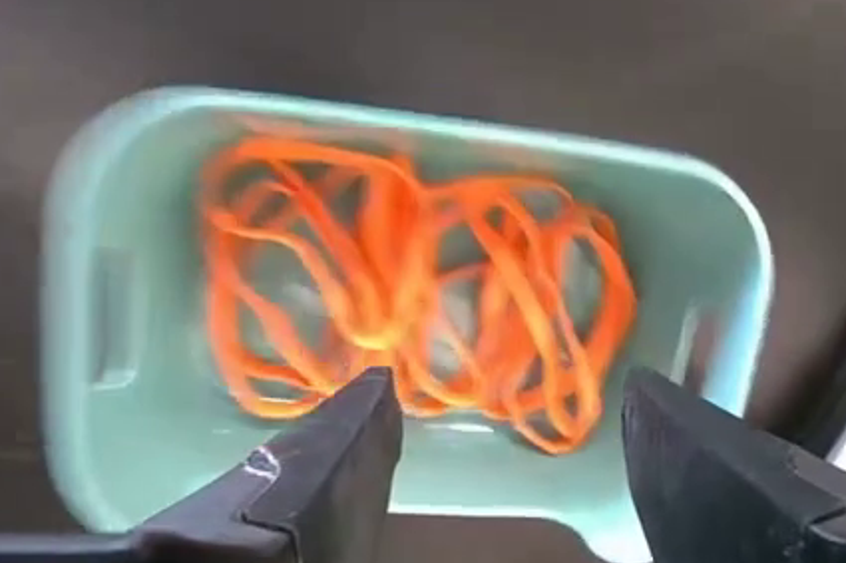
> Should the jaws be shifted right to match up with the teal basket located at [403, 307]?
no
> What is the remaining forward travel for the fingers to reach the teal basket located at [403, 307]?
7 cm
